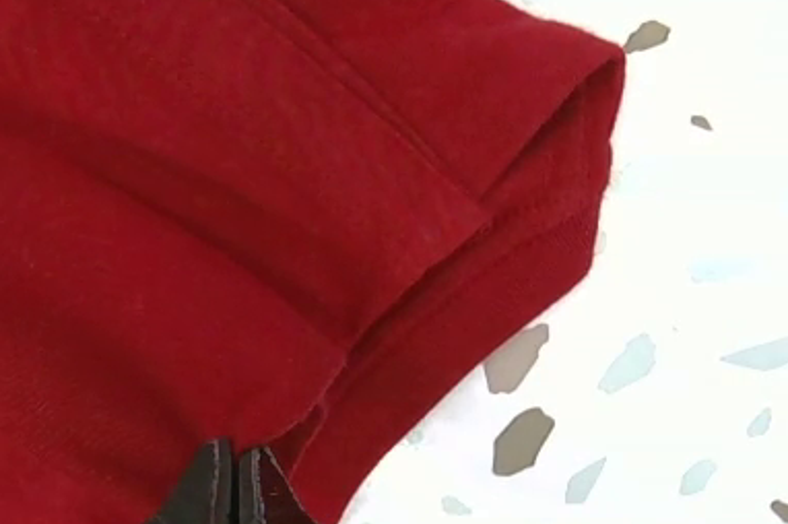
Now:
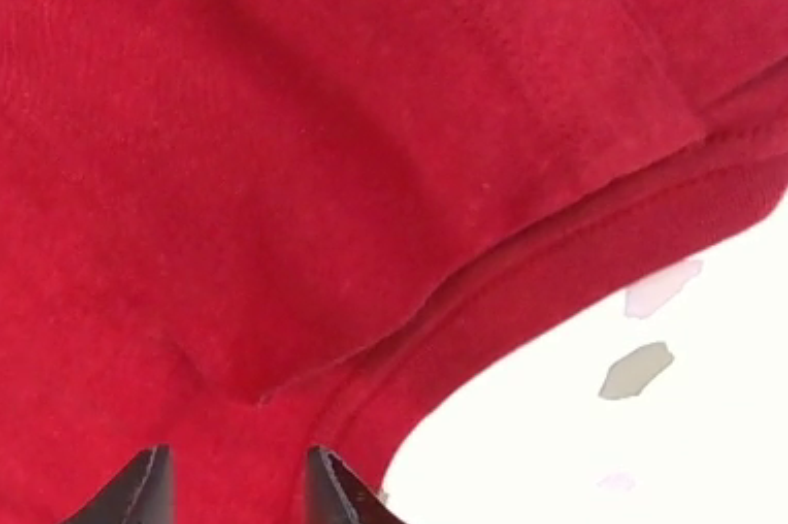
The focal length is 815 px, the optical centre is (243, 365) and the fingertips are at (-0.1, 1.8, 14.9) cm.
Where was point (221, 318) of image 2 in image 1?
[120, 467]
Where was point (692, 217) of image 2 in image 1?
[514, 290]
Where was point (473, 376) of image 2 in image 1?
[363, 477]
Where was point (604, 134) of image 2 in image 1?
[406, 234]
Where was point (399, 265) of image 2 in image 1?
[271, 377]
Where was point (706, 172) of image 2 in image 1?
[512, 247]
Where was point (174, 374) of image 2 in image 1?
out of view
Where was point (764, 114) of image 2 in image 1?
[538, 188]
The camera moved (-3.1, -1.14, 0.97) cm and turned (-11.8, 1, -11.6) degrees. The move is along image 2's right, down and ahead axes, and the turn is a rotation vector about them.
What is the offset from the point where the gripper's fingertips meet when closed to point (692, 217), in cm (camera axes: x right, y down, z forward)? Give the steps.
In image 1: (514, 290)
Lens distortion: small
Corrected for the turn = (514, 290) rotated by (11.8, -1, 11.6) degrees = (534, 175)
Disparity in x = 534 - 692 = -158 px
Pixels from centre = 534 - 243 = 291 px
Depth = (focal length × move right - pixels from centre × move ahead) / disparity = (815 × (-3.1) - 291 × 0.97) / (-158) = (-2526.5 - 282.27) / (-158) = -2808.77 / (-158) = 17.8 cm
Right of the camera = (x - centre x) × depth / focal length = (692 - 243) × 17.8 / 815 = 9.8 cm
Down from the camera = (y - centre y) × depth / focal length = (217 - 365) × 17.8 / 815 = -3.2 cm
From the fingertips = (right, down, depth) - fingertips = (9.8, -3.2, 17.8) - (-0.1, 1.8, 14.9) = (9.9, -5.0, 2.9) cm
Between the fingers? no
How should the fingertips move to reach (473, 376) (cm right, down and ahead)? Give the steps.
In image 1: (363, 477)
Lens distortion: small
Corrected for the turn = (363, 477) rotated by (11.8, -1, 11.6) degrees = (340, 330)
Disparity in x = 340 - 473 = -133 px
Pixels from centre = 340 - 243 = 97 px
Depth = (focal length × move right - pixels from centre × move ahead) / disparity = (815 × (-3.1) - 97 × 0.97) / (-133) = (-2526.5 - 94.09) / (-133) = -2620.59 / (-133) = 19.7 cm
Right of the camera = (x - centre x) × depth / focal length = (473 - 243) × 19.7 / 815 = 5.6 cm
Down from the camera = (y - centre y) × depth / focal length = (376 - 365) × 19.7 / 815 = 0.3 cm
From the fingertips = (right, down, depth) - fingertips = (5.6, 0.3, 19.7) - (-0.1, 1.8, 14.9) = (5.7, -1.5, 4.8) cm
Between the fingers? no
